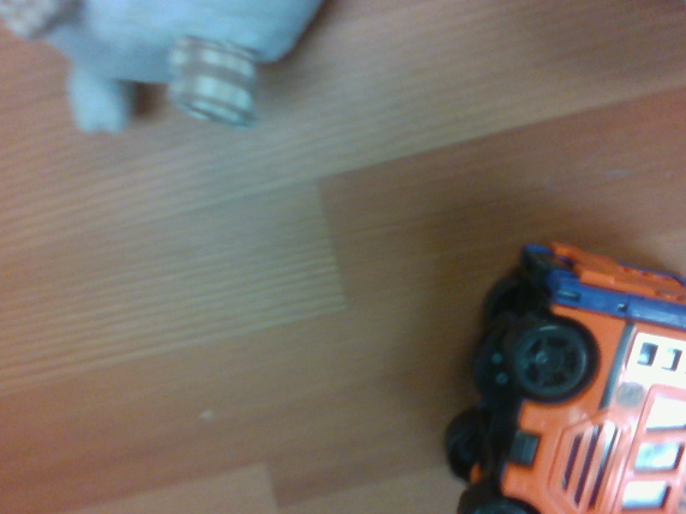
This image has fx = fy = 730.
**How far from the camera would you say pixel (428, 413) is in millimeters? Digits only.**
244

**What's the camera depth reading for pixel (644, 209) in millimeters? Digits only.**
228

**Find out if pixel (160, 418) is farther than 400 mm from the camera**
No.

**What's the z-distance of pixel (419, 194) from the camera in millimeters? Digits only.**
228

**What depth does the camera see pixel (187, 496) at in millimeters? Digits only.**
252

